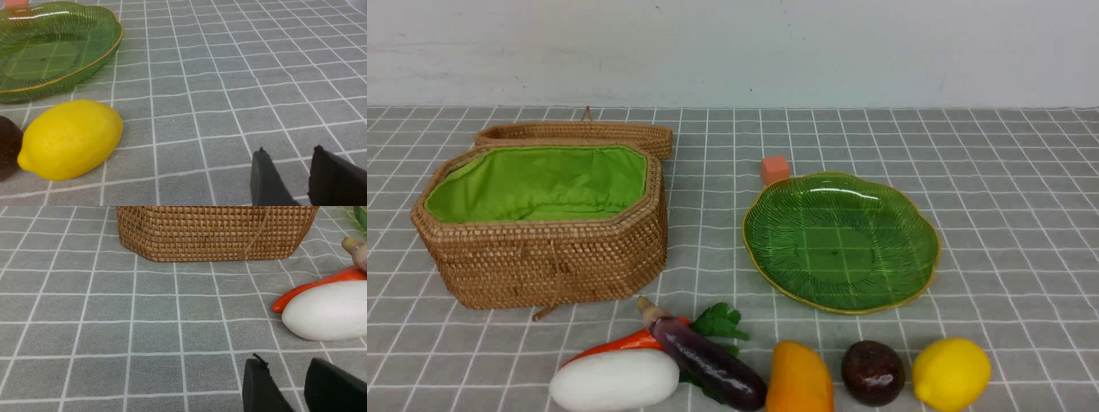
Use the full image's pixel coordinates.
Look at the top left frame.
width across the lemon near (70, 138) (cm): 7
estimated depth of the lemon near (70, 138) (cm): 21
